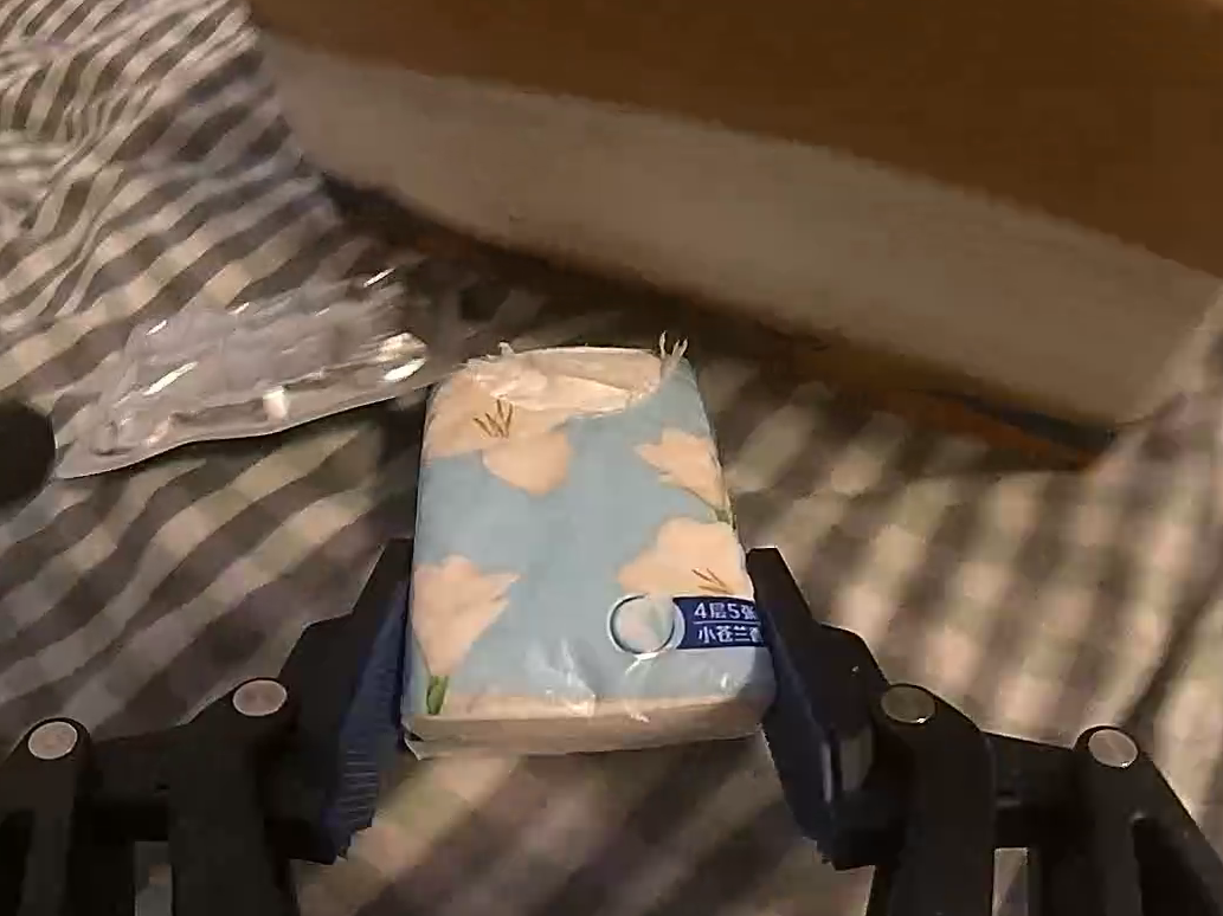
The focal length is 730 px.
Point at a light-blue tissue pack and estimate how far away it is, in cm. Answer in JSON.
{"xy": [581, 611], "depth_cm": 9.4}
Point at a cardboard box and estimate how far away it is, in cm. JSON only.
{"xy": [956, 92], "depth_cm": 8.3}
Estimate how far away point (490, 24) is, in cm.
11.1
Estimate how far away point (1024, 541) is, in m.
0.12
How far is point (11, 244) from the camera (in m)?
0.19
